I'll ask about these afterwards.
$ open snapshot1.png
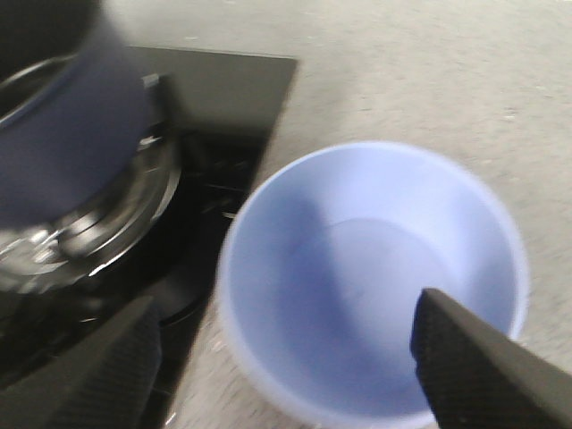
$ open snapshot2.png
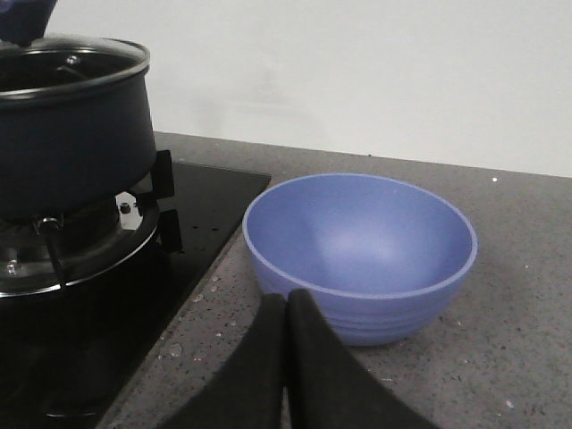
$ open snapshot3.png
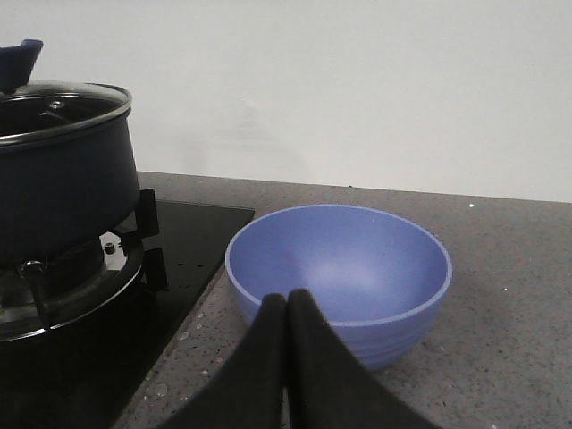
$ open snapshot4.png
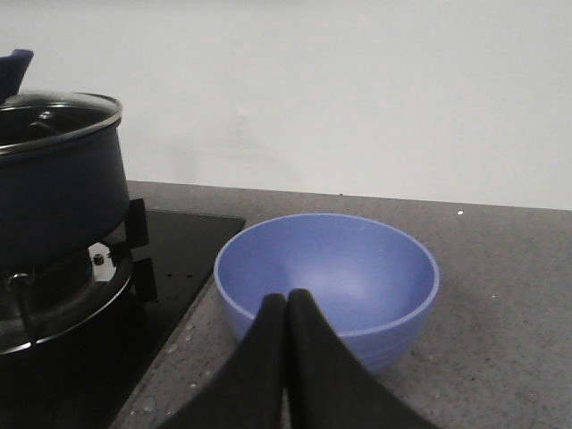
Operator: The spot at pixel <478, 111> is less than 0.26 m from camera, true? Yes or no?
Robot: No
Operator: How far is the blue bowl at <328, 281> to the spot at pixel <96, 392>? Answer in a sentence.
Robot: The distance from the blue bowl at <328, 281> to the spot at pixel <96, 392> is 0.184 m.
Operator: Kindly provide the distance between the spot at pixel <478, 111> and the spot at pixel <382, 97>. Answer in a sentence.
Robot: As the crow flies, the spot at pixel <478, 111> to the spot at pixel <382, 97> is 0.116 m.
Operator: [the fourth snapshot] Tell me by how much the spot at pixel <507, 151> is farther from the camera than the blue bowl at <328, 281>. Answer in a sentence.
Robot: The spot at pixel <507, 151> sits deeper in the scene than the blue bowl at <328, 281>, by 0.186 m.
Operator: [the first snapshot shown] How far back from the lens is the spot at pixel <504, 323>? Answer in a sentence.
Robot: The camera is separated from the spot at pixel <504, 323> by 0.201 m.
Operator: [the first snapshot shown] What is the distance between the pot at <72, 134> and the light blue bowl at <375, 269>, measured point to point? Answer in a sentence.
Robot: distance from the pot at <72, 134> to the light blue bowl at <375, 269> is roughly 0.196 m
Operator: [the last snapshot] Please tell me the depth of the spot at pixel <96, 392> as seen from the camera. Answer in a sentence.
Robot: Along the camera's viewing axis, the spot at pixel <96, 392> is 0.285 m out.
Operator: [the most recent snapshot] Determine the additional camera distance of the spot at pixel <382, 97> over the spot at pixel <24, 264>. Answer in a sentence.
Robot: The extra depth of the spot at pixel <382, 97> over the spot at pixel <24, 264> is 0.250 m.
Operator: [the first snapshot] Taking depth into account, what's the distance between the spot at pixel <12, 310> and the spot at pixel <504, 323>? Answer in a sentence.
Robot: The Euclidean distance from the spot at pixel <12, 310> to the spot at pixel <504, 323> measures 0.312 m.
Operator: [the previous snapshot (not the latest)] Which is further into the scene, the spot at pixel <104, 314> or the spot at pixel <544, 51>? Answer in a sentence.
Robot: Of the spot at pixel <104, 314> and the spot at pixel <544, 51>, the one farther from the camera is the spot at pixel <544, 51>.
